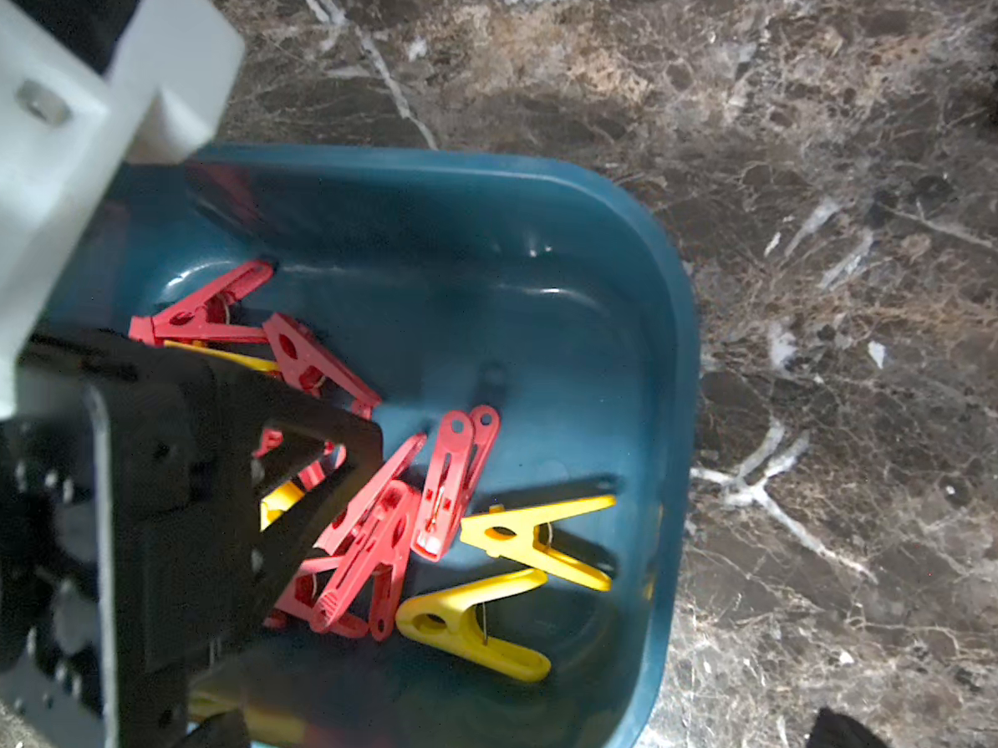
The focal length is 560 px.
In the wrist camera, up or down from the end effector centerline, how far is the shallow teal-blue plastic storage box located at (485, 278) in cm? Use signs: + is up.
+3.5
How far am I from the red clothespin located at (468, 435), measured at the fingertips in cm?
11.8
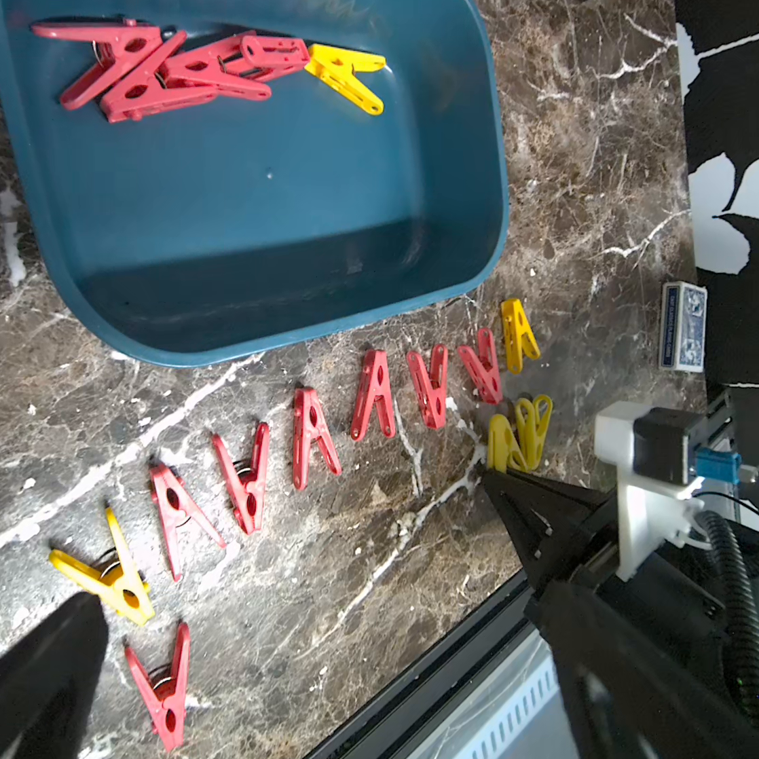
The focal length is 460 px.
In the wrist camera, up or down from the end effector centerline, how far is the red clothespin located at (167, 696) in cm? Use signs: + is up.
-16.2
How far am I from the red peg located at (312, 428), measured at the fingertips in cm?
17.4
